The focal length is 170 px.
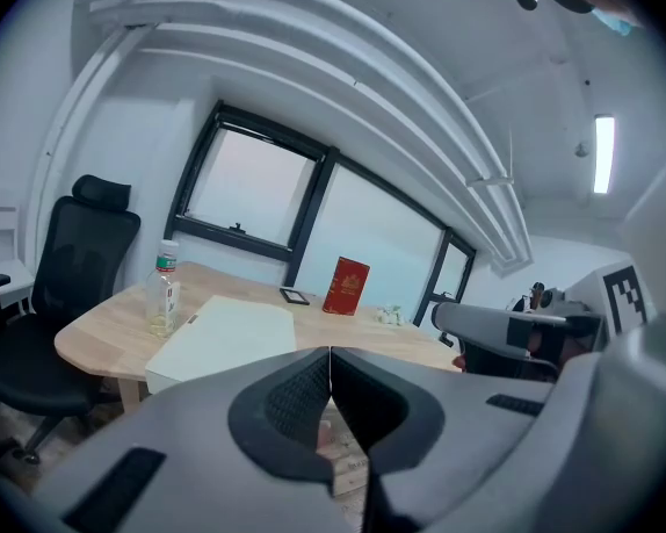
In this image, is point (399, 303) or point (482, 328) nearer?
point (482, 328)

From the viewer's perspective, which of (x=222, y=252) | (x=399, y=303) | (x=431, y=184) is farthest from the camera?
(x=399, y=303)

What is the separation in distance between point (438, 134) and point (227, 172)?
1.437 meters

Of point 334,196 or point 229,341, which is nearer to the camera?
point 229,341

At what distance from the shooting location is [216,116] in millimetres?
807

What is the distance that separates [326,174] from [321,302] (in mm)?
914

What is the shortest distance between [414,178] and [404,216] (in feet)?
1.518

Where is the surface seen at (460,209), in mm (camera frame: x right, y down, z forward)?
(1332, -589, 1554)

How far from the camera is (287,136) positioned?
1041 mm

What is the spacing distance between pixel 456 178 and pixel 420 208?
46.8 cm

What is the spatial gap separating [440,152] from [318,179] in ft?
3.196

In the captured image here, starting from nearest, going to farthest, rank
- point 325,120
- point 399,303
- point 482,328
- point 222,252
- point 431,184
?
point 482,328
point 325,120
point 222,252
point 431,184
point 399,303

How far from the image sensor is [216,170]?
3.163 ft

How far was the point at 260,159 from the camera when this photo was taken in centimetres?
105.6

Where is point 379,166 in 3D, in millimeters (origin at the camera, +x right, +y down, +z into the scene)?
(376, -792, 1252)

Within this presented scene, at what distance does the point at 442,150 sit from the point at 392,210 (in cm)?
68.5

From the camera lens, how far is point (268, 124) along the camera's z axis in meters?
0.978

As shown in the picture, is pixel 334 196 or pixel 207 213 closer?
pixel 207 213

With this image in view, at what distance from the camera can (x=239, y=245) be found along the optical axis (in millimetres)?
1094

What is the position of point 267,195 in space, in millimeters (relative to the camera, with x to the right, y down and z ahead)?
(-464, -502, 1143)

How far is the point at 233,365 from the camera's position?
242mm

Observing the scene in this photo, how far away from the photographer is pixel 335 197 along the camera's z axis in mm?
1345

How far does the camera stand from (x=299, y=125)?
1.009 meters
